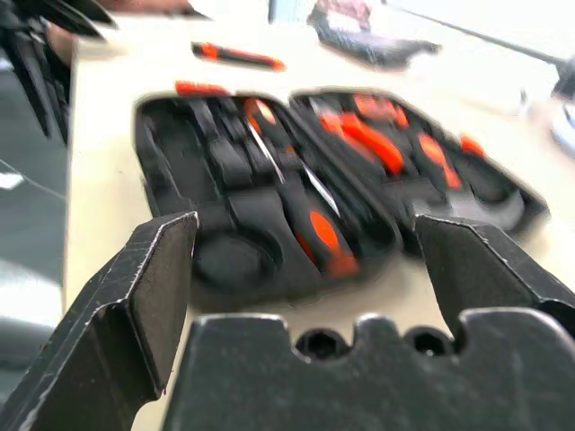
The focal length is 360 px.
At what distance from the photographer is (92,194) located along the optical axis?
256 millimetres

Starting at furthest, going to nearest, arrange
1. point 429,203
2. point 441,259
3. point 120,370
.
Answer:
point 429,203, point 441,259, point 120,370

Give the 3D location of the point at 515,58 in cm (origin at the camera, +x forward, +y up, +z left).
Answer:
(74.9, 33.5, -49.7)

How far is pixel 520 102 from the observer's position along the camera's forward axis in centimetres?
56.4

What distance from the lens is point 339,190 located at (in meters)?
0.260

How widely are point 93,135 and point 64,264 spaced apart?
6.07 inches

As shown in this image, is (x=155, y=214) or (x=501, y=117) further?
(x=501, y=117)

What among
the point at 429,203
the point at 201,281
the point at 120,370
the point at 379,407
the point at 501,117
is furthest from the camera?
the point at 501,117

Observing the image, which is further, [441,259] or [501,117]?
[501,117]

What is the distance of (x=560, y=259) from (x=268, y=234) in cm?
22.4

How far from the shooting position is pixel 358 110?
0.377 meters

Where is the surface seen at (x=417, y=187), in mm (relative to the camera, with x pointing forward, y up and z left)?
(277, 22, -105)

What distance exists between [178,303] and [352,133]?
283mm

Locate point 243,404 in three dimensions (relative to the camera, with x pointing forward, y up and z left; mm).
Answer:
(40, -22, 4)

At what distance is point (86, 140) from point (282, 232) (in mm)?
209

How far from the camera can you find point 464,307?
0.077 meters

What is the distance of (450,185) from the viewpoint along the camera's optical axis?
284 millimetres

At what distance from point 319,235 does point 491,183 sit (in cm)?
17.4

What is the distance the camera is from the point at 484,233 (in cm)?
7.3

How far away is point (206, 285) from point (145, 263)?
12.4 centimetres

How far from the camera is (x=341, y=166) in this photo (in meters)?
0.276

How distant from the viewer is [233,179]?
262 millimetres

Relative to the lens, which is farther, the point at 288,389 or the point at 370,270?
the point at 370,270
